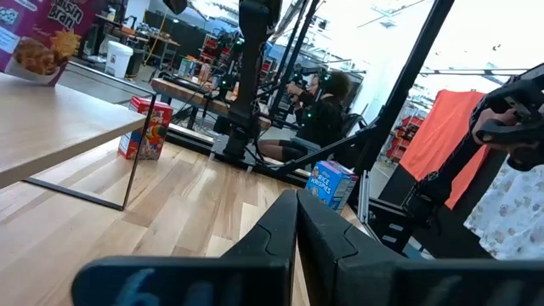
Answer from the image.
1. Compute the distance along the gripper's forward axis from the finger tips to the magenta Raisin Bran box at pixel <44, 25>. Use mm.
217 mm.
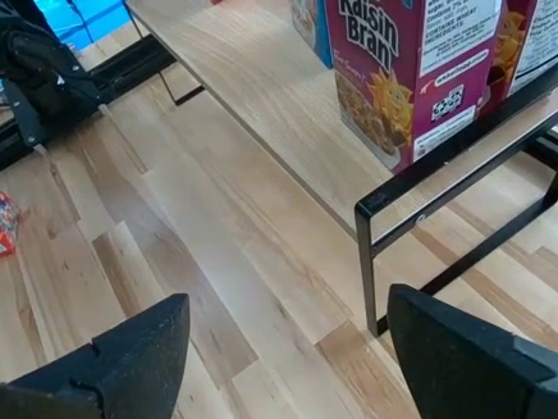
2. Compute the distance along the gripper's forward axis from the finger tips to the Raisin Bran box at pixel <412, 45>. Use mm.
79 mm.
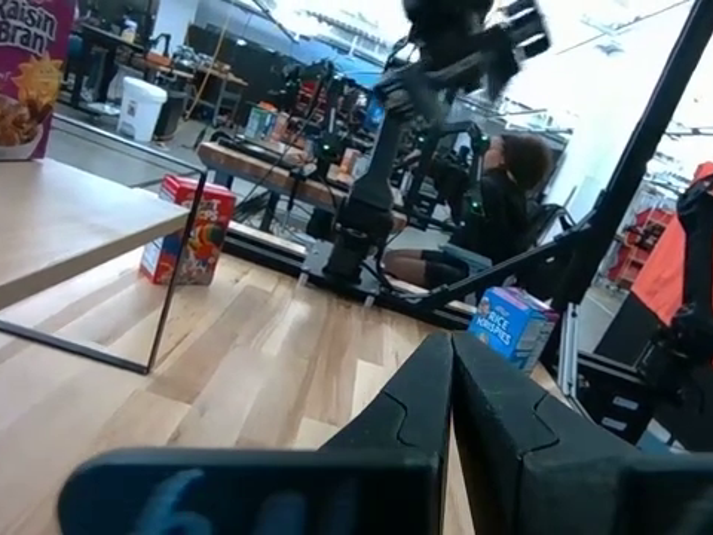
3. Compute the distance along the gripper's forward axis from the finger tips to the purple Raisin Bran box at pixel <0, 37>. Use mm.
209 mm.
